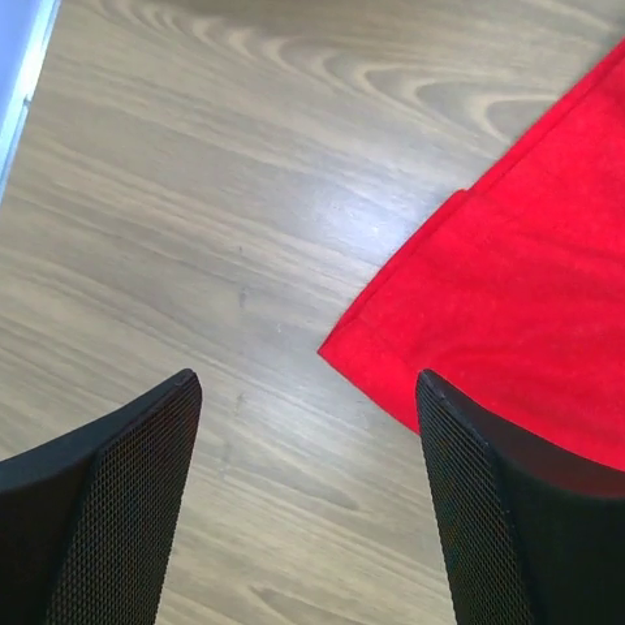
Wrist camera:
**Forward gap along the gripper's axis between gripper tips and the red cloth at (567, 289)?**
3.3 in

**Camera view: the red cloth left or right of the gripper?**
Right

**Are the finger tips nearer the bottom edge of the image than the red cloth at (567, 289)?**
Yes

